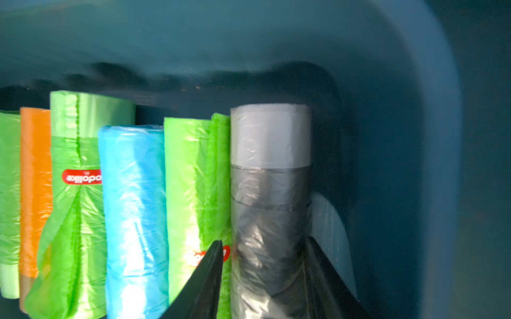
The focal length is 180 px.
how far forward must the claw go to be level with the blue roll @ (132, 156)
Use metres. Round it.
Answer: Estimated 0.02 m.
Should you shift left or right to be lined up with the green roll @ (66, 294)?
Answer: Left!
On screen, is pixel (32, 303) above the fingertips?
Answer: No.
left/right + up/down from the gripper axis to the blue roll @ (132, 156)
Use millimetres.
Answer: It's 71 mm to the left and 43 mm up in the gripper's frame.
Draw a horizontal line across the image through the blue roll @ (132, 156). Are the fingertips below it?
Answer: Yes.
